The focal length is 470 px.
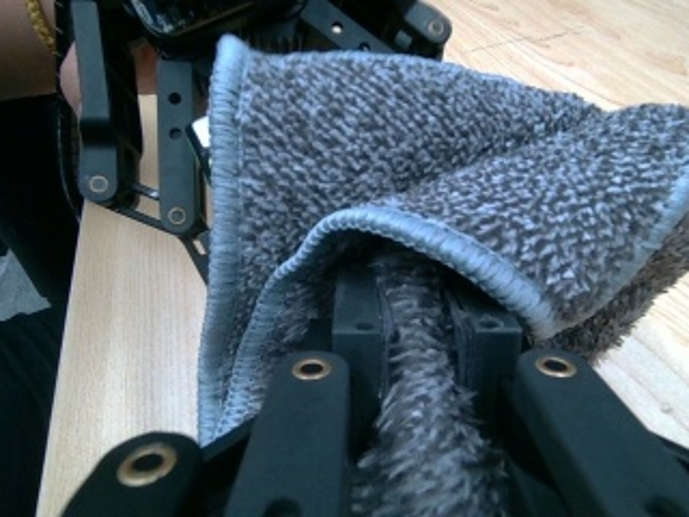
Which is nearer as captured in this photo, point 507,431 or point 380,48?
point 507,431

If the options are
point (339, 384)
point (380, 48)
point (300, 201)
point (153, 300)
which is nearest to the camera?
point (339, 384)

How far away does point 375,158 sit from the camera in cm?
8.9

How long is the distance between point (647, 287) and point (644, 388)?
106mm

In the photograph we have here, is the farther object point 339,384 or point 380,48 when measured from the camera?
point 380,48

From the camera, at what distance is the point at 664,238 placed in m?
0.084

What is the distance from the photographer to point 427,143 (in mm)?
91

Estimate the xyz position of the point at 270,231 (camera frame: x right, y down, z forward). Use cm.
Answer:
(-1.4, -0.5, 8.7)

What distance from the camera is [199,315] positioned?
226 mm

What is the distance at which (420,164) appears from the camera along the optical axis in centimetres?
9.1

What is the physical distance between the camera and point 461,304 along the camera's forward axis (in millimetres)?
80

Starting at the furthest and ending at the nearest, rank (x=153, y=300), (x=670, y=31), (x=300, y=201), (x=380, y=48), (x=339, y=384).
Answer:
(x=670, y=31), (x=153, y=300), (x=380, y=48), (x=300, y=201), (x=339, y=384)

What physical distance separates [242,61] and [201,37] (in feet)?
0.203

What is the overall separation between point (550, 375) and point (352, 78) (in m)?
0.061

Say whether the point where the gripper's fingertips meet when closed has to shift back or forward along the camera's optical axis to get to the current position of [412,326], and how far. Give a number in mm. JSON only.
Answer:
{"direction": "back", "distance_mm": 29}

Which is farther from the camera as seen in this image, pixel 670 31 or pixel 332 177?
pixel 670 31

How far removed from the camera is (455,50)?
1.230 feet

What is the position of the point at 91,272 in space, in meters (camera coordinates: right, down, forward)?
(-0.133, 0.007, 0.253)

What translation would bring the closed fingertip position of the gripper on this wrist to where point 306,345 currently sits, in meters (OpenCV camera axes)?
(-0.021, 0.009, -0.026)

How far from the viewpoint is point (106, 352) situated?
0.716 feet

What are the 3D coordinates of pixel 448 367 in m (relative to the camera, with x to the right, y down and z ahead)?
(0.018, 0.018, 0.078)

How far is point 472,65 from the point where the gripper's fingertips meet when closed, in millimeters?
301

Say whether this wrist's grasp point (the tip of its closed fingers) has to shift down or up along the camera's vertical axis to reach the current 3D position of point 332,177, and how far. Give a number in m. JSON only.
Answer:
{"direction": "up", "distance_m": 0.021}

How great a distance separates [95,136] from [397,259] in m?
0.091

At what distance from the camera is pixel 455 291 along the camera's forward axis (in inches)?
3.31

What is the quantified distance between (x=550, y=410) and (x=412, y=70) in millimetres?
65

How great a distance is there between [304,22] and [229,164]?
0.080 meters
